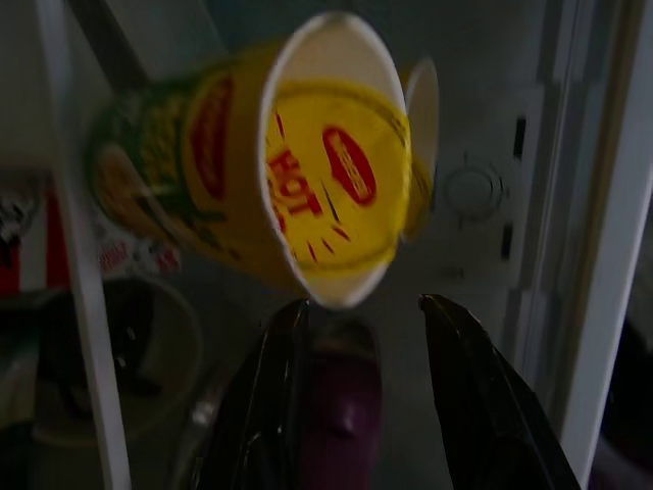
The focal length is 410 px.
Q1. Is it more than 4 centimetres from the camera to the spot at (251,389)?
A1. yes

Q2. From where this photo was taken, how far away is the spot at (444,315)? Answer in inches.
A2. The spot at (444,315) sits about 3.5 inches away.

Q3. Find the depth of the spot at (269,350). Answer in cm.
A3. The camera is 8.2 centimetres from the spot at (269,350).

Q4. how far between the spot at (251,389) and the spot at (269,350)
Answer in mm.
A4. I'd say 9 millimetres.

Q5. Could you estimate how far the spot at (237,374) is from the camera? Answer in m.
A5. Maybe 0.078 metres.

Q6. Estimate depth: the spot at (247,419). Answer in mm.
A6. It's 70 millimetres away.

